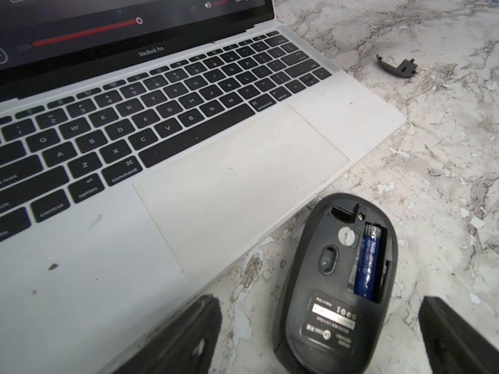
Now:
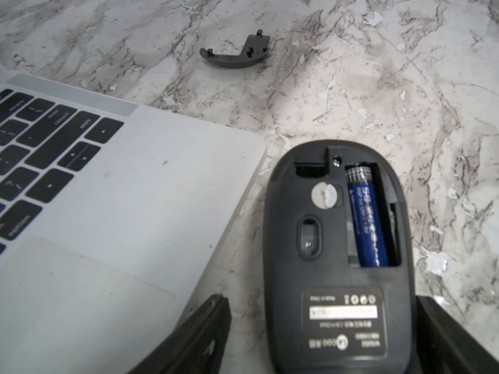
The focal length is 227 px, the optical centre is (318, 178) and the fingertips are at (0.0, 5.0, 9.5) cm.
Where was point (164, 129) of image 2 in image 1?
[352, 87]
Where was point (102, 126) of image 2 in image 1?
[321, 71]
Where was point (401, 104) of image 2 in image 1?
[489, 142]
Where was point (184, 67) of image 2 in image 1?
[362, 60]
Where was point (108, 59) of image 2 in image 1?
[321, 36]
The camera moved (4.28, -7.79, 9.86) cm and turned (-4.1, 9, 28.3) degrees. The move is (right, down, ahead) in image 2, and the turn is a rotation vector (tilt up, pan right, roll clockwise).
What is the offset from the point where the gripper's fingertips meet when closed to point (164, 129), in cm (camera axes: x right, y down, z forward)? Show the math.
Match in image 1: (352, 87)
Lens distortion: small
With the camera's turn undone = (352, 87) rotated by (4.1, -9, -28.3) degrees = (265, 71)
Shift in x = 265 − 164 = 101 px
Pixels from centre = 265 − 318 = -53 px
Depth = (focal length × move right − pixels from centre × move ahead) ÷ shift = (227 × 4.28 − (-53) × 9.86) ÷ 101 = (971.56 − (-522.58)) ÷ 101 = 1494.14 ÷ 101 = 14.8 cm
Right of the camera ≈ -10.0 cm
Down from the camera ≈ -3.0 cm
From the fingertips = (right, down, depth) − fingertips = (-10.0, -3.0, 14.8) − (0.0, 5.0, 9.5) = (-10.0, -8.0, 5.3) cm
Between the fingers? no
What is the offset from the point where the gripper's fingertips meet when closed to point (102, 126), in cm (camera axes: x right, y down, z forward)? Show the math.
Match in image 1: (321, 71)
Lens distortion: small
With the camera's turn undone = (321, 71) rotated by (4.1, -9, -28.3) degrees = (227, 69)
Shift in x = 227 − 102 = 125 px
Pixels from centre = 227 − 318 = -91 px
Depth = (focal length × move right − pixels from centre × move ahead) ÷ shift = (227 × 4.28 − (-91) × 9.86) ÷ 125 = (971.56 − (-897.26)) ÷ 125 = 1868.82 ÷ 125 = 15.0 cm
Right of the camera ≈ -14.3 cm
Down from the camera ≈ -3.2 cm
From the fingertips = (right, down, depth) − fingertips = (-14.3, -3.2, 15.0) − (0.0, 5.0, 9.5) = (-14.3, -8.2, 5.5) cm
Between the fingers? no
